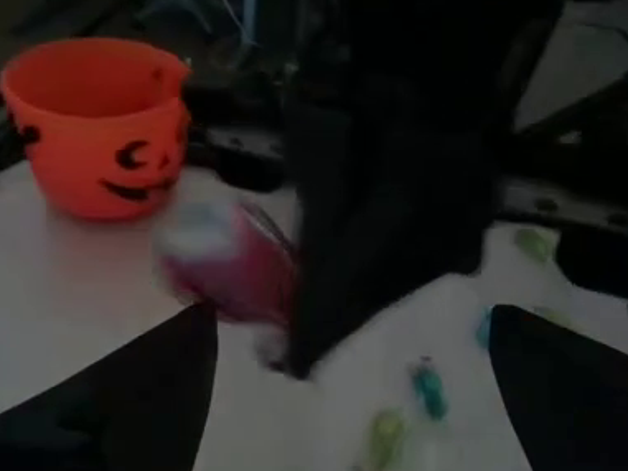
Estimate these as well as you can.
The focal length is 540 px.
Pixel (206,165) has a depth from the camera of 25.8 inches.
The scene depth at pixel (358,234) is 6.1 inches.
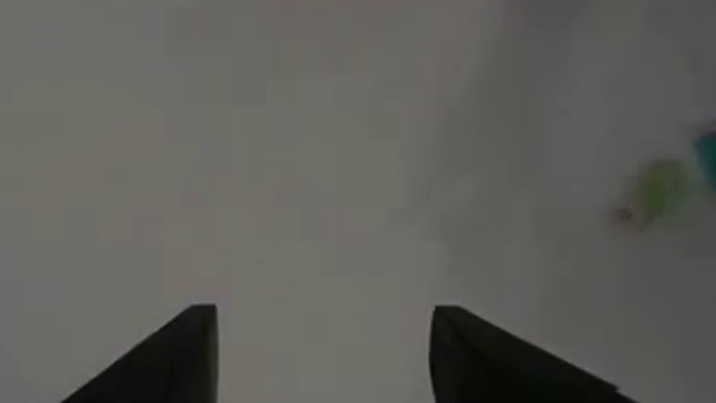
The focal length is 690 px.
Pixel (467,51) has a depth from the camera of 18.1 inches.
The scene depth at pixel (590,218) is 16.7 inches.
